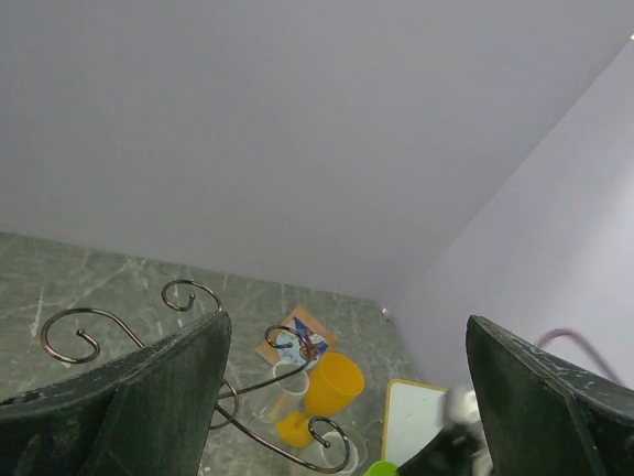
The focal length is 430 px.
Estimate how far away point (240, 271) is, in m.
1.001
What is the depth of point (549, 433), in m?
0.091
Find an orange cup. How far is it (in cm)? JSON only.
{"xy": [334, 368], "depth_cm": 73.8}
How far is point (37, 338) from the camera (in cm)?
63.5
